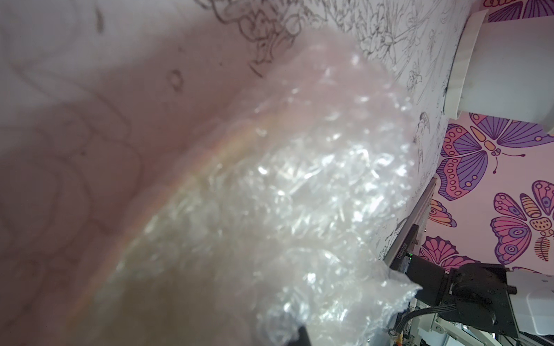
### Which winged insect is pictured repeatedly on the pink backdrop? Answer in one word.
Butterfly

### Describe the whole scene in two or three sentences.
A large piece of clear bubble wrap fills the middle of the view, resting on a pale surface covered with dark line drawings. On the right are a pink backdrop with colourful butterflies, a white object near the top and some black equipment with a cable near the bottom.

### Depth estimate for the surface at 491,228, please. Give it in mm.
554

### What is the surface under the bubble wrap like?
It is a pale surface decorated with dark line drawings.

